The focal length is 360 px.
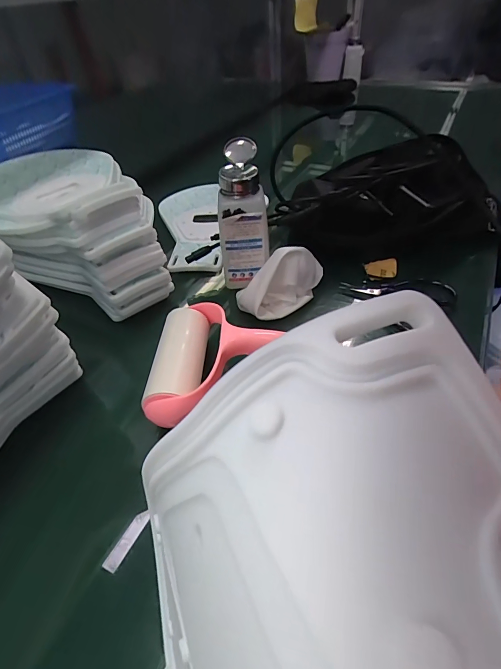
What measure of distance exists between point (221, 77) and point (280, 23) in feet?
0.713

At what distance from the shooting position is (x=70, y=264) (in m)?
0.404

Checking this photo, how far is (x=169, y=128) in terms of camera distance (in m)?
1.590

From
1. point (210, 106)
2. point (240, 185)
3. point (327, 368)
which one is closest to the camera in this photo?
point (327, 368)

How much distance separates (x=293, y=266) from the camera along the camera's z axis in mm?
374

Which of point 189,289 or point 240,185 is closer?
point 240,185

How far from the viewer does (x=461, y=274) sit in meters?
0.412

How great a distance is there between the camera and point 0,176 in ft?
1.450

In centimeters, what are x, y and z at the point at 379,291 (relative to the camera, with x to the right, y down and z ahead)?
(14.3, -4.7, 40.2)

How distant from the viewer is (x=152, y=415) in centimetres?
28.6

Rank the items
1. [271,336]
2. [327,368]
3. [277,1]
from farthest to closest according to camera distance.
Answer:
1. [277,1]
2. [271,336]
3. [327,368]

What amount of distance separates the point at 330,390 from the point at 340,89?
117.8 cm

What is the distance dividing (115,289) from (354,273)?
0.278m

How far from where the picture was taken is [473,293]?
0.409 m

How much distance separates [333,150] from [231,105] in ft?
1.268

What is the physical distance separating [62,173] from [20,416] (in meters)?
0.303

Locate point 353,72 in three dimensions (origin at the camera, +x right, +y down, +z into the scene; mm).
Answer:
(330, -836, 1154)

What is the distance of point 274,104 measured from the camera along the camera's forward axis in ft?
3.427

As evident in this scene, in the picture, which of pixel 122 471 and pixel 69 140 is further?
pixel 69 140

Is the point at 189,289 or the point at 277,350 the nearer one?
the point at 277,350

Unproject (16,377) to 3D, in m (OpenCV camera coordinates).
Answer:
(-0.179, 0.033, 0.279)

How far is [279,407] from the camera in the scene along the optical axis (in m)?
0.077

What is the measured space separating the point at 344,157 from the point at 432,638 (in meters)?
1.518
